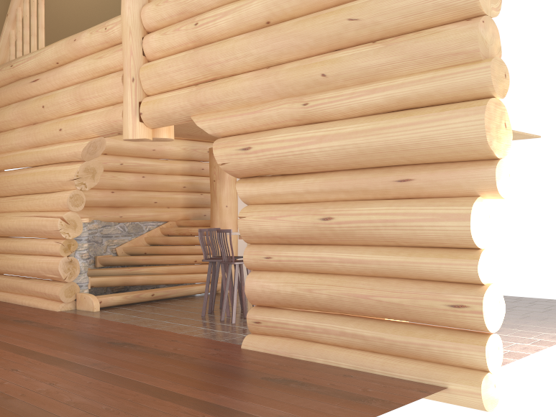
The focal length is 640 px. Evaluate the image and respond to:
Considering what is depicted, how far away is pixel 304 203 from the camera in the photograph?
272 inches

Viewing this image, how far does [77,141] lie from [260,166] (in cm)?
432

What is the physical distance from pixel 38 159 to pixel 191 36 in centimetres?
444

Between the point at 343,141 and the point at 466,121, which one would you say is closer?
the point at 466,121

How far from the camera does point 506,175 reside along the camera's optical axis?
5442 millimetres

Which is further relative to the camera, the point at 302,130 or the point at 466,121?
the point at 302,130

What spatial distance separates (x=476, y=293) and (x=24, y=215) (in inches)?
341

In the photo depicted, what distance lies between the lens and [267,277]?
7.09 metres

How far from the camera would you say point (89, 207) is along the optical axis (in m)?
12.3

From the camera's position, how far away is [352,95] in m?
6.29

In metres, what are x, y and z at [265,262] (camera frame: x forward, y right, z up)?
(7.09, -0.13, -0.60)

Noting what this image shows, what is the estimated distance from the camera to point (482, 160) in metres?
5.48

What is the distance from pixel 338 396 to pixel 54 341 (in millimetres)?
4172

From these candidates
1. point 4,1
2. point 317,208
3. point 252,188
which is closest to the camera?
point 317,208

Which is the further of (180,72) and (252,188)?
(180,72)

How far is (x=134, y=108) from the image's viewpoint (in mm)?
8879

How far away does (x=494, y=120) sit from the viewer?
17.5 feet

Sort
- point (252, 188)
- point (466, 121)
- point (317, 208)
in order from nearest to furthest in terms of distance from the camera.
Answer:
1. point (466, 121)
2. point (317, 208)
3. point (252, 188)

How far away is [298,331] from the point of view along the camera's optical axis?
675 cm

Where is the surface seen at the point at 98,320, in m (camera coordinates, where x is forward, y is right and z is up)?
(9.44, -2.64, -1.65)

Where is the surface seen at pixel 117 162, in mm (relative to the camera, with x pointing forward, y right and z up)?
(12588, -3148, 912)

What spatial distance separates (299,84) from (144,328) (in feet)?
13.3

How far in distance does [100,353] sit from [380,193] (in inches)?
140
